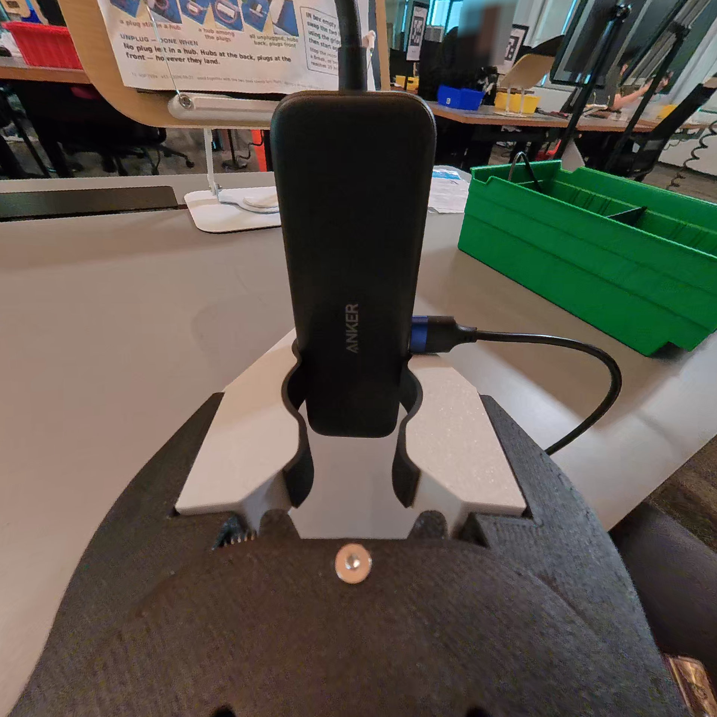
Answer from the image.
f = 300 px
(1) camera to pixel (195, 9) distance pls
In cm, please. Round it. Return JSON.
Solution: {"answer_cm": 29}
